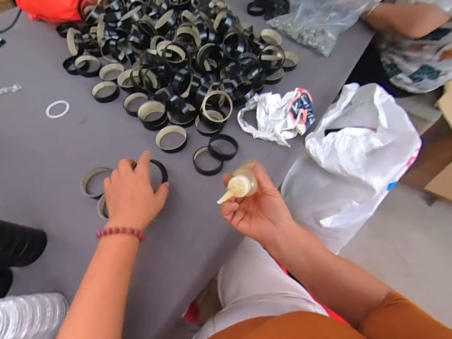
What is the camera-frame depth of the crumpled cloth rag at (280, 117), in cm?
49.5
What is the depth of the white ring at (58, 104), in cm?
55.8
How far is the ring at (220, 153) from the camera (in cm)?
46.6
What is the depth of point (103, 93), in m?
0.569
